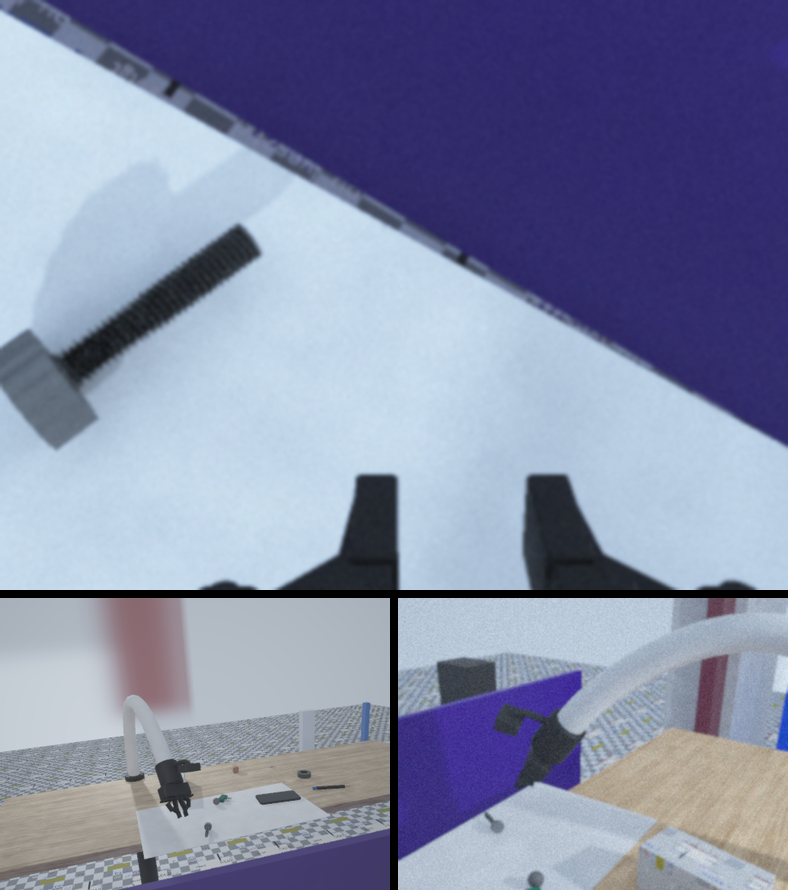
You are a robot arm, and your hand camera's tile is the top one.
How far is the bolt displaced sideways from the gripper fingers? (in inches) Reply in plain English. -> About 3.0 in left.
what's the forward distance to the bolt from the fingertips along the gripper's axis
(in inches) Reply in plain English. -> Roughly 1.5 in ahead of the tips.
